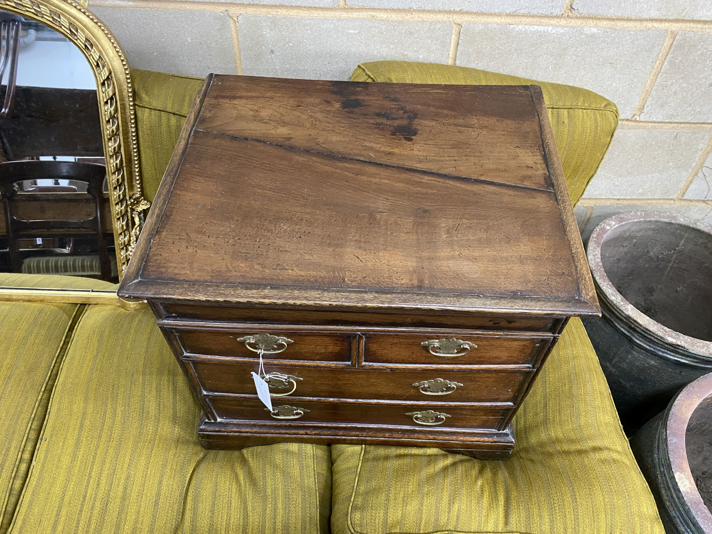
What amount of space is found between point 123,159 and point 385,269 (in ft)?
2.67

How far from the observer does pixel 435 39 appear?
1254 millimetres

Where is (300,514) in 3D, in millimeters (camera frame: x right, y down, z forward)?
(-112, 501, 969)

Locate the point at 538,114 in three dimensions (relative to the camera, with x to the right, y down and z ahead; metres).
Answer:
(0.36, -0.30, 0.93)

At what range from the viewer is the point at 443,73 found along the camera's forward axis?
1175mm

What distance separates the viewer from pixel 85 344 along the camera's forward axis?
1.15 meters

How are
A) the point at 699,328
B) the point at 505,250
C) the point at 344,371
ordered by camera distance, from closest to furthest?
the point at 505,250 → the point at 344,371 → the point at 699,328

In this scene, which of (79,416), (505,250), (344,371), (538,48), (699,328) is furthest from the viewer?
(699,328)

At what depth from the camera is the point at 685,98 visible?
1377 mm

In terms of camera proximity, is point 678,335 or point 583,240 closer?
point 678,335

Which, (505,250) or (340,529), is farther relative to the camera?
(340,529)

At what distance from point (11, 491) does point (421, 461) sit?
831 millimetres

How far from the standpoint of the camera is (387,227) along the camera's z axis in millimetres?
741

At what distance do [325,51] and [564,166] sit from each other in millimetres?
692

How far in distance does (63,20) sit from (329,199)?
75 centimetres

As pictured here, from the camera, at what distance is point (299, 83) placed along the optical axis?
99cm

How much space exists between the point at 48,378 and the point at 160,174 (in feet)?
1.78

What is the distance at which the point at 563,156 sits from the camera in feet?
3.92

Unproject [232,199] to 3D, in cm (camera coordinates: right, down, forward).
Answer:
(-20, -11, 77)

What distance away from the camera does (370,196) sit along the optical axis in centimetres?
79

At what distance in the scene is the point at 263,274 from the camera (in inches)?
26.8

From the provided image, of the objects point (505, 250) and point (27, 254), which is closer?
point (505, 250)

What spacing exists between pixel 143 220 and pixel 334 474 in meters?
0.80
